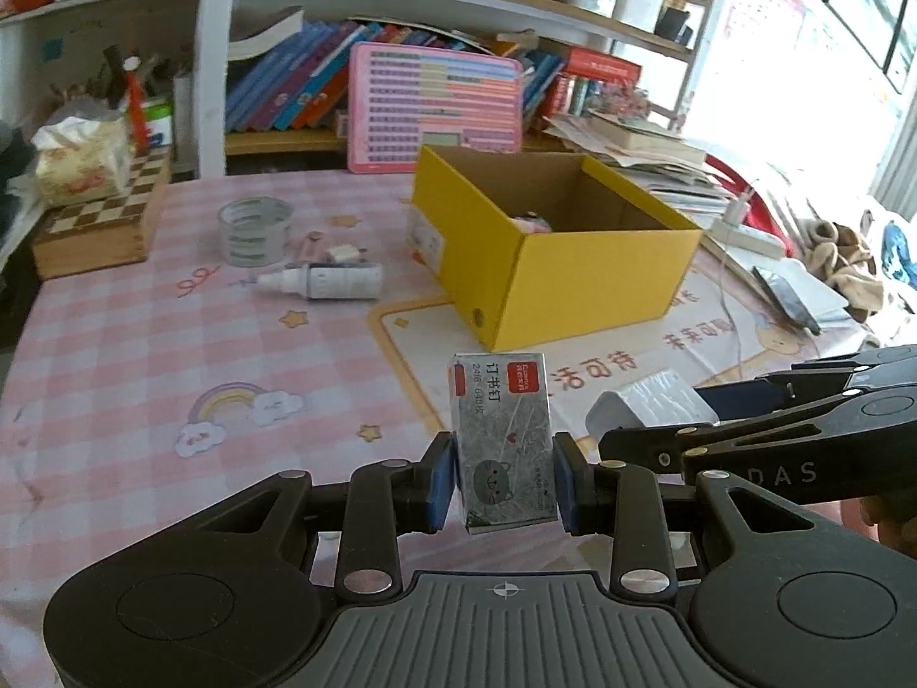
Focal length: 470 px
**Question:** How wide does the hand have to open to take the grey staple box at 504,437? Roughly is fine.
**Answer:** 28 millimetres

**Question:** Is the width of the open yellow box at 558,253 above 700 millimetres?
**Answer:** no

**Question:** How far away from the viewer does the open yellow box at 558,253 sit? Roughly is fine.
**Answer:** 372 millimetres

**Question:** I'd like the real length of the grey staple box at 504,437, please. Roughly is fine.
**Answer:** 52 millimetres

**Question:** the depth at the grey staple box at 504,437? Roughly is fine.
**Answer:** 135 millimetres

